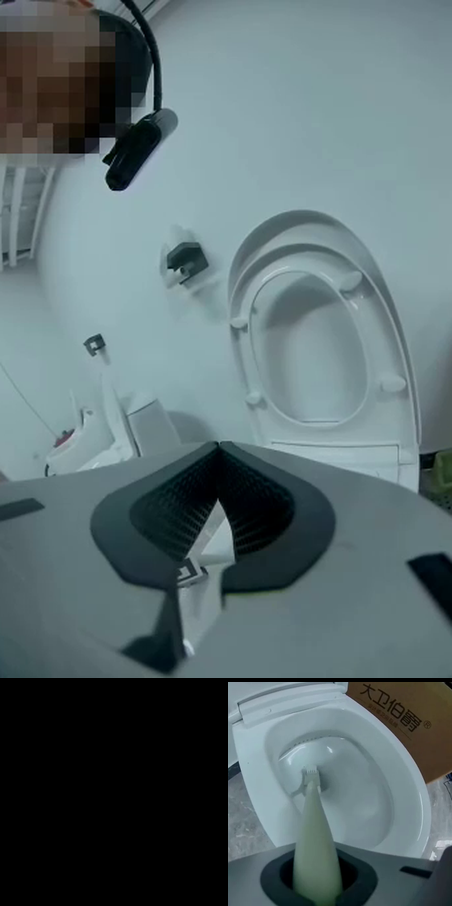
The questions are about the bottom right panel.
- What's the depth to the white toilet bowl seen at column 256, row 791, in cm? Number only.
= 9.8
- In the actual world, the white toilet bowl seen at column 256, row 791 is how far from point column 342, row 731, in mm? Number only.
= 287
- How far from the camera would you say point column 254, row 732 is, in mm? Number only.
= 125
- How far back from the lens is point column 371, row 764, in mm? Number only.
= 297
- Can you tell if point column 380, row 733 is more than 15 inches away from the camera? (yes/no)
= No.
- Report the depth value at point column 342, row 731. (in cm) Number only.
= 27.2
